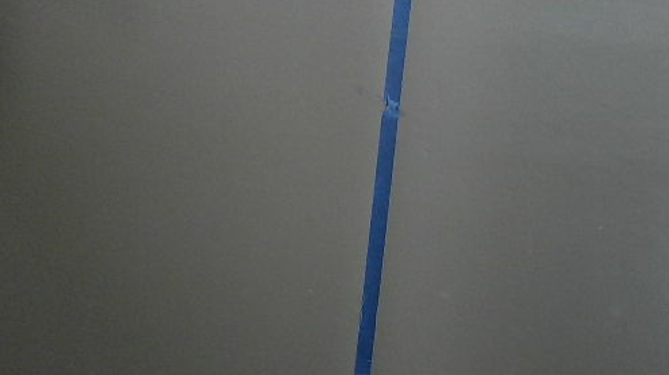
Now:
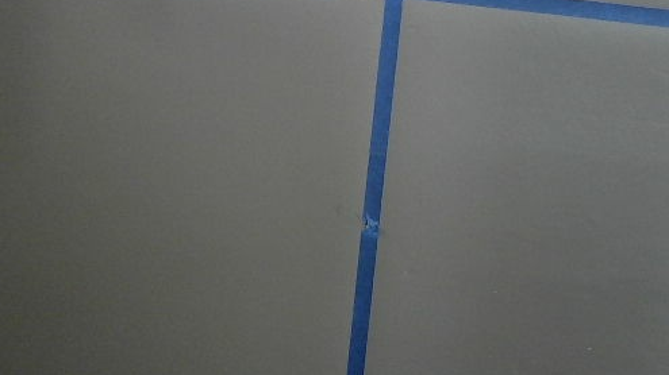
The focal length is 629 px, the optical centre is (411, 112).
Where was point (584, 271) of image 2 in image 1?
[596, 153]
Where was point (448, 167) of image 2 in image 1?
[466, 51]
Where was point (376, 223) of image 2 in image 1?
[396, 104]
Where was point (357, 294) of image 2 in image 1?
[378, 173]
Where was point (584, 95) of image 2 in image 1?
out of view
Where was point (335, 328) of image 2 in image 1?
[357, 206]
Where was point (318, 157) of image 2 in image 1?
[341, 39]
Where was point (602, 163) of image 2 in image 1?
[613, 48]
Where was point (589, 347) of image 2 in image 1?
[600, 226]
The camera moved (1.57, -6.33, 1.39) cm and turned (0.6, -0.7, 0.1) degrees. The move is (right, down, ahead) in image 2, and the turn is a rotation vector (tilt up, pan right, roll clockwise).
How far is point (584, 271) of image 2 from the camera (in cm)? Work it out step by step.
In image 1: (596, 153)
Lens distortion: small
Without the rotation = (596, 153) rotated by (-0.6, 0.7, -0.1) degrees = (605, 159)
Parallax in y = 159 − 271 = -112 px
Pixels from centre = 159 − 112 = 47 px
Depth = (focal length × move down − pixels from centre × move ahead) / parallax = (629 × (-6.33) − 47 × 1.39) / (-112) = (-3981.57 − 65.33) / (-112) = -4046.9 / (-112) = 36.1 cm
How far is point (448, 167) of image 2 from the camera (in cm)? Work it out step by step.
In image 1: (466, 51)
Lens distortion: small
Without the rotation = (466, 51) rotated by (-0.6, 0.7, -0.1) degrees = (474, 57)
Parallax in y = 57 − 167 = -110 px
Pixels from centre = 57 − 112 = -55 px
Depth = (focal length × move down − pixels from centre × move ahead) / parallax = (629 × (-6.33) − (-55) × 1.39) / (-110) = (-3981.57 − (-76.45)) / (-110) = -3905.12 / (-110) = 35.5 cm
